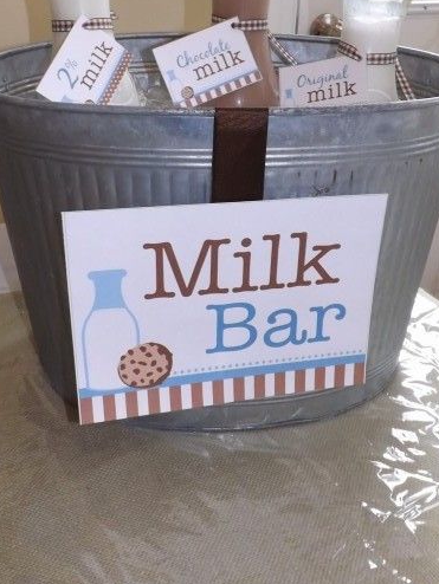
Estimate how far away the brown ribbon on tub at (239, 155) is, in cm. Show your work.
Edges: (242, 108), (237, 202)
Physical size ≈ 5.9 cm
Size in the image = √((242 - 237)² + (202 - 108)²) = 94 px
Focal length ≈ 700 px
Depth = focal length · physical size / size in the image = 700 · 5.9 / 94 = 43.9 cm
